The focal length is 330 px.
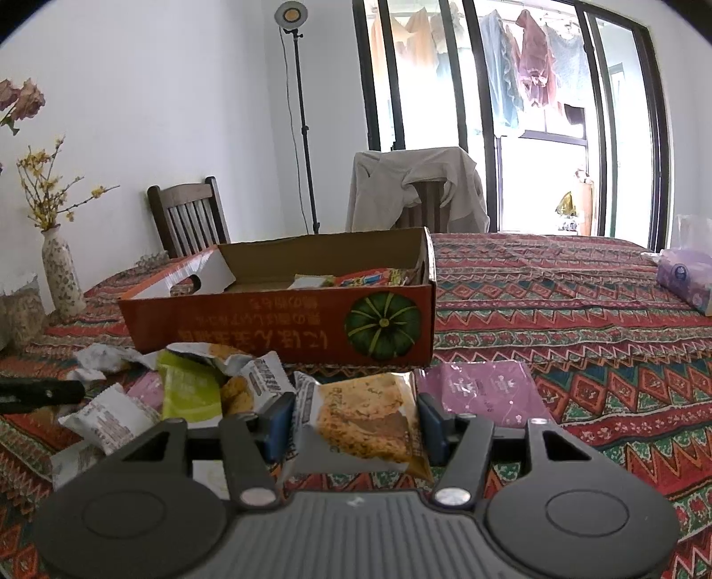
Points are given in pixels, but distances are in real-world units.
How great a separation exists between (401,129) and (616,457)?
207.0 cm

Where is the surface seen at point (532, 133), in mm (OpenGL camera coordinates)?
(1920, 2060, -2820)

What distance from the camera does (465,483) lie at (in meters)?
0.060

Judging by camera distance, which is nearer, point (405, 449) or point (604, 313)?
point (405, 449)

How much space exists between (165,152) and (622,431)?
4.301 feet

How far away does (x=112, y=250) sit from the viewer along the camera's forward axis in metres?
0.729

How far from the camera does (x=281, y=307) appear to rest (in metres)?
0.256

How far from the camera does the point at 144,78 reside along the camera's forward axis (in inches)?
27.57

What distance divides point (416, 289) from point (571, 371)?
5.74 inches

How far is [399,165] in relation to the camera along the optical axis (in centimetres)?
114.5

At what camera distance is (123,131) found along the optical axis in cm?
68.7

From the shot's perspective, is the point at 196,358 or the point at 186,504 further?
the point at 196,358

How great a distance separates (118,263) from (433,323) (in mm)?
913

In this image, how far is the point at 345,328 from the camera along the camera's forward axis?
0.257 m

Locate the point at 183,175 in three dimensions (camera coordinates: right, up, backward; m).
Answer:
(-0.651, 0.547, -1.027)

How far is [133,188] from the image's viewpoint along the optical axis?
0.783 meters

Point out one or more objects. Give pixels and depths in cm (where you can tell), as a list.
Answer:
- flat purple packet (485, 392): 19.3 cm
- purple tissue pack (685, 276)

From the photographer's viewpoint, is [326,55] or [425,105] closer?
[326,55]
